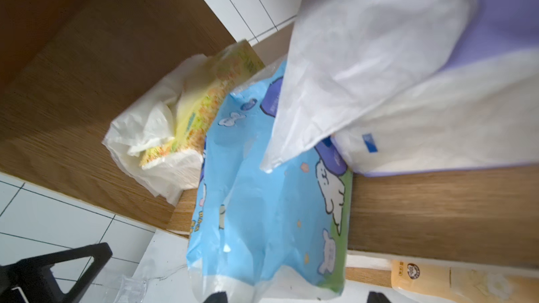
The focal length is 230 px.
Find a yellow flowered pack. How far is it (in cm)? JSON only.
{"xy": [228, 69], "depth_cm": 19.3}
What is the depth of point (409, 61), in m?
0.07
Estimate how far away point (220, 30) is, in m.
0.29
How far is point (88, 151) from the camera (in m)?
0.19
